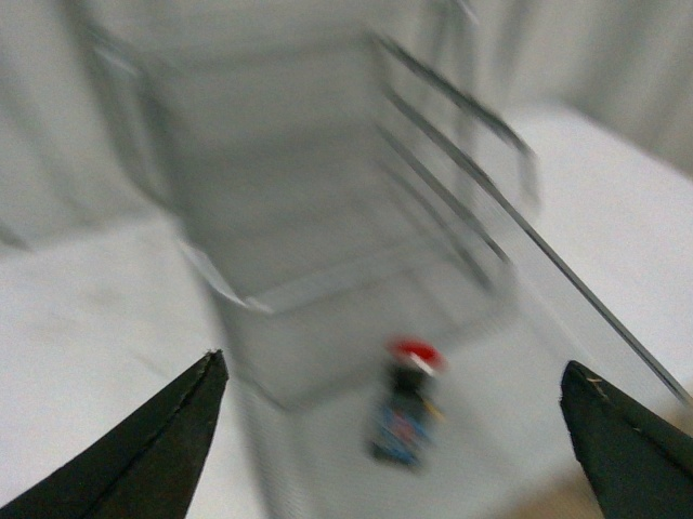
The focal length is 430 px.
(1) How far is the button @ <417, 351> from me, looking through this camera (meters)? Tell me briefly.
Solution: 0.304 m or so.
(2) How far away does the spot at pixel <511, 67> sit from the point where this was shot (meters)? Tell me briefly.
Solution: Depth: 0.609 m.
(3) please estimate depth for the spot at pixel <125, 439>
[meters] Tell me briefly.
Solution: 0.071 m from the camera.
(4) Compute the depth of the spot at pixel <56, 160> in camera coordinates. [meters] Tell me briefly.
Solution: About 0.467 m.
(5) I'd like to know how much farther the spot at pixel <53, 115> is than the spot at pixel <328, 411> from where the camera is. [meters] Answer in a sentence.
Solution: It's 0.060 m farther away.
